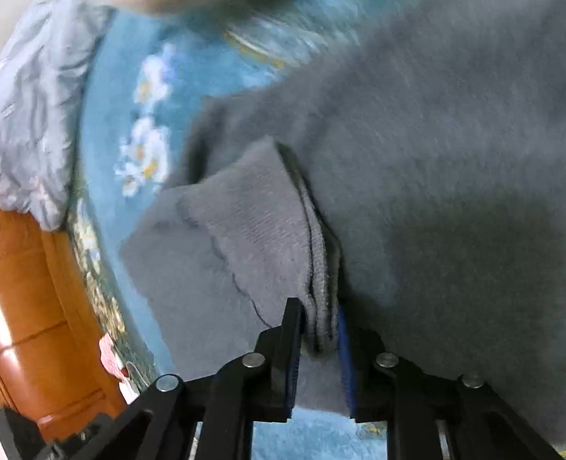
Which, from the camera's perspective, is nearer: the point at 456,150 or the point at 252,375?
the point at 252,375

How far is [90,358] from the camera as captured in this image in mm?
686

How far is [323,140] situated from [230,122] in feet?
0.247

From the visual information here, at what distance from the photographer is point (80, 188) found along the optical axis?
54.7 cm

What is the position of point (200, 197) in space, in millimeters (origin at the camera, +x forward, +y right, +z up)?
(184, -55, 22)

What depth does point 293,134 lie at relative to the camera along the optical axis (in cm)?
16.0

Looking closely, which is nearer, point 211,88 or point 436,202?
point 436,202

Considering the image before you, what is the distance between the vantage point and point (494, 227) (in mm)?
107

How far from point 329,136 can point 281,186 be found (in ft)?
0.127

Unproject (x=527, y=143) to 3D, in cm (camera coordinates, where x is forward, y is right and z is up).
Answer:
(8.8, 11.0, 4.0)

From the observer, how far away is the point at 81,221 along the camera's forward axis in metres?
0.600

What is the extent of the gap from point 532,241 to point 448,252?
0.046 metres

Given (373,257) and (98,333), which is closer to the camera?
(373,257)

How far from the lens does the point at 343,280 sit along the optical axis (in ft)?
0.507

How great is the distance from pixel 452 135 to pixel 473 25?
6.2 cm

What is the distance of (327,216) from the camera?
0.153m

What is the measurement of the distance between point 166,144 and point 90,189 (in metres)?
0.356

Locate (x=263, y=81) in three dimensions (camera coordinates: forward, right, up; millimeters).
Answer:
(179, -16, 104)

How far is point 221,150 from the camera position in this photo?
0.196 metres

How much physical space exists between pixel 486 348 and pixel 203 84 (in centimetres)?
28.3

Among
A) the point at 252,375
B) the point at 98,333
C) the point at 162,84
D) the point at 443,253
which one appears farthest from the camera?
the point at 98,333

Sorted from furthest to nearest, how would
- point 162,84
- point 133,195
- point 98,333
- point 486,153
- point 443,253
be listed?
1. point 98,333
2. point 133,195
3. point 162,84
4. point 443,253
5. point 486,153

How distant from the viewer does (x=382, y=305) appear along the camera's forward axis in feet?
0.479
